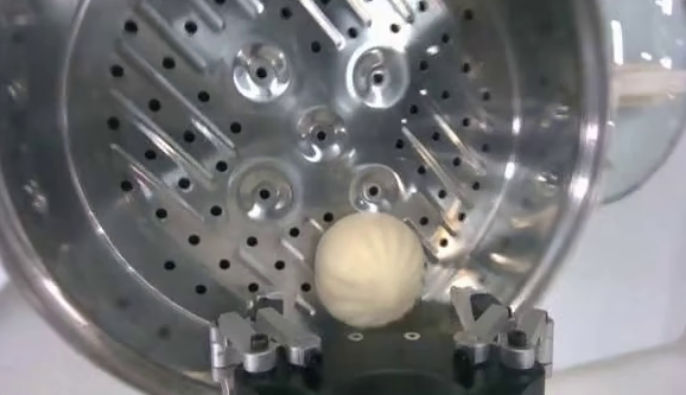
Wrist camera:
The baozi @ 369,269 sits 8.6 inches from the camera.
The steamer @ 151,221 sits 9.4 inches from the camera.
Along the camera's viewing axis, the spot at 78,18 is 8.0 inches out.
